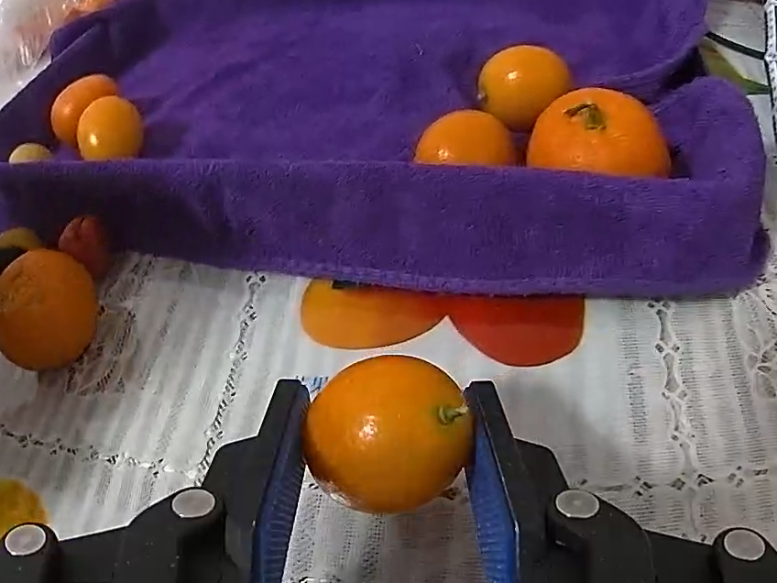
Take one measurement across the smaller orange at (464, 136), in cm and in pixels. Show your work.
Actual size ≈ 2.8 cm
Opposite edges: (420, 135), (512, 138)
Size in pixels = √((512 - 420)² + (138 - 135)²) = 92 px
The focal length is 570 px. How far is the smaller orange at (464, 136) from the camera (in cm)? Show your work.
Depth = focal length × actual size / size in pixels = 570 × 2.8 / 92 = 17.3 cm
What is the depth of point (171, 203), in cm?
17.7
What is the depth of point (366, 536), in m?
0.119
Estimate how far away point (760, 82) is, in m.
0.221
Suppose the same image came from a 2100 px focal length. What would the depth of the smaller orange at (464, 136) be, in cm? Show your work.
Depth = focal length × actual size / size in pixels = 2100 × 2.8 / 92 = 63.9 cm
